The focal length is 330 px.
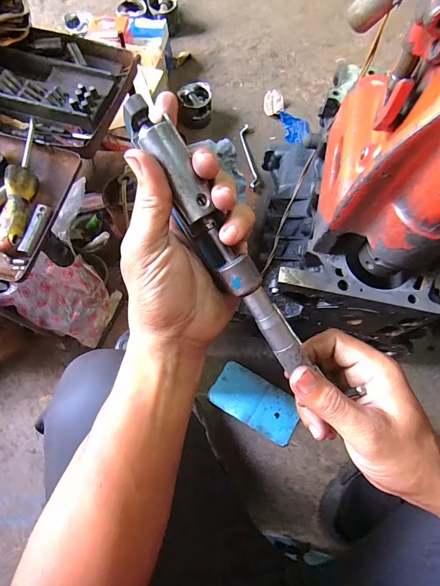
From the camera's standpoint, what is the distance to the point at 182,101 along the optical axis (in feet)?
3.042

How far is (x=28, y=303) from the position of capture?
25.42 inches

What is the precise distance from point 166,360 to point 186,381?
2.5 centimetres

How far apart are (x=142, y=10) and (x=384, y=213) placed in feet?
3.740

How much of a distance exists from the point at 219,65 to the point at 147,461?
117.0 centimetres

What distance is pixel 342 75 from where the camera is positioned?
0.603 m

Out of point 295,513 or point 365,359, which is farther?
point 295,513

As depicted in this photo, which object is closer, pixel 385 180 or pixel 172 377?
pixel 172 377

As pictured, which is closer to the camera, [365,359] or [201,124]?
[365,359]

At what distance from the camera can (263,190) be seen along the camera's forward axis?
89.8 cm

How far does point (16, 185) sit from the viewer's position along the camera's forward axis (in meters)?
0.435

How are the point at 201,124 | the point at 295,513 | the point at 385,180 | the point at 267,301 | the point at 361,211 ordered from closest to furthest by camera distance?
the point at 267,301, the point at 385,180, the point at 361,211, the point at 295,513, the point at 201,124

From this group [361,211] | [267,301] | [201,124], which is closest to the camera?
[267,301]

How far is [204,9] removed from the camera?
1.157 m

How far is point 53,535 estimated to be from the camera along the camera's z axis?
0.730 feet

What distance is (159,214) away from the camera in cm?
19.0

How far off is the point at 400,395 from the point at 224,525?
0.319 m

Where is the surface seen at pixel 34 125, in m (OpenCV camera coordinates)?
(-0.267, -0.242, 0.476)

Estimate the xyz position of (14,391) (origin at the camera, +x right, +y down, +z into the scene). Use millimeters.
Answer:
(-444, 213, 718)

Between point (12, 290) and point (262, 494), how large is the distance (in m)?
0.640

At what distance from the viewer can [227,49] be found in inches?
42.16

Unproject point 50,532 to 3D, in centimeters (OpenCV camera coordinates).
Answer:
(-11.5, 16.2, 22.4)

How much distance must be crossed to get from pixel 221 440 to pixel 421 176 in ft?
1.940
